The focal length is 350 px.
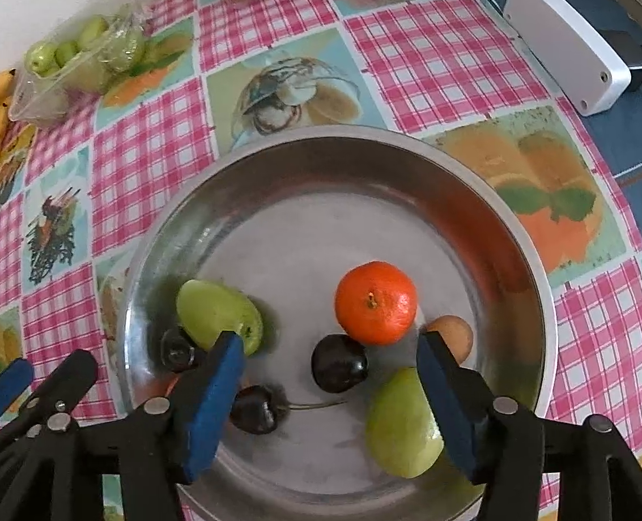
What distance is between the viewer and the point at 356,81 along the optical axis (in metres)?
0.217

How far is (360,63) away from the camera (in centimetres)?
21.9

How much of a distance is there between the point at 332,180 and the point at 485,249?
0.305 ft

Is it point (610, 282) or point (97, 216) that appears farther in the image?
point (97, 216)

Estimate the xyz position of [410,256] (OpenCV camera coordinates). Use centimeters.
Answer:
(4.8, -0.2, 18.4)

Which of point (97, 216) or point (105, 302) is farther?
point (97, 216)

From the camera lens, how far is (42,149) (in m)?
0.282

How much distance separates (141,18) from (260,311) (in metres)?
0.303

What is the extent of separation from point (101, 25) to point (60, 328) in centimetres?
33.1

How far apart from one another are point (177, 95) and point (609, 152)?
0.334 meters

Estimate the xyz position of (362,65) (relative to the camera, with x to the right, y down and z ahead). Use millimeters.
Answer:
(29, -139, 219)

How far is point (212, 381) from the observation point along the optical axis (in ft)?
0.286

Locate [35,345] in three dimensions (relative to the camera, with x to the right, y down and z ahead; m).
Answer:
(-0.259, 0.080, 0.230)

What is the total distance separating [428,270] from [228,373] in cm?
12.1

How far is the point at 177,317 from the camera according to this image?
199 mm

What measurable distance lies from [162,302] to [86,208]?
0.134m

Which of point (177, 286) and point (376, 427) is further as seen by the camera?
point (177, 286)

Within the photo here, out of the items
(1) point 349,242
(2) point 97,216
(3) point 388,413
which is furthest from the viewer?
(2) point 97,216

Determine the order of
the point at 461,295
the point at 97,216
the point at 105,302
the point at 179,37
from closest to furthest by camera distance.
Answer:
1. the point at 461,295
2. the point at 105,302
3. the point at 97,216
4. the point at 179,37

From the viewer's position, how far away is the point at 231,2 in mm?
269

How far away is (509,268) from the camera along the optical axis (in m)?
0.152

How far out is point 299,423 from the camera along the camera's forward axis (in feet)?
0.584

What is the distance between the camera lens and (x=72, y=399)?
0.113 metres
